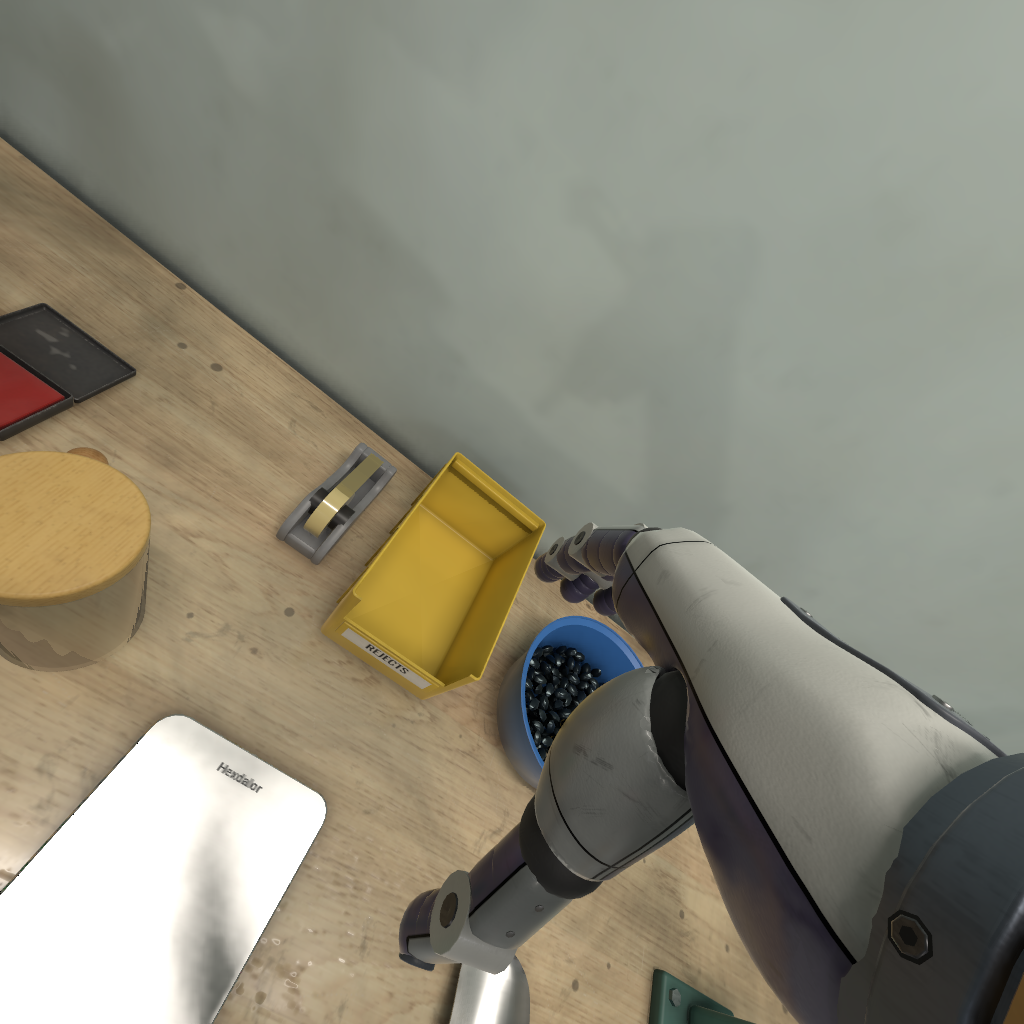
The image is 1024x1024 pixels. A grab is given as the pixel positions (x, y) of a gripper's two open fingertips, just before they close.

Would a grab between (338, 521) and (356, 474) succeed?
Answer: No

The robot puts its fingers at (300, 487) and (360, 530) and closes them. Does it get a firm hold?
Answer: Yes

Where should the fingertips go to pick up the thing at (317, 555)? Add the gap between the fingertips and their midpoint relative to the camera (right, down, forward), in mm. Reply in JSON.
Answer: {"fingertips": [[316, 475], [369, 514]], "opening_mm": 76, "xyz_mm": [-201, -20, 565]}

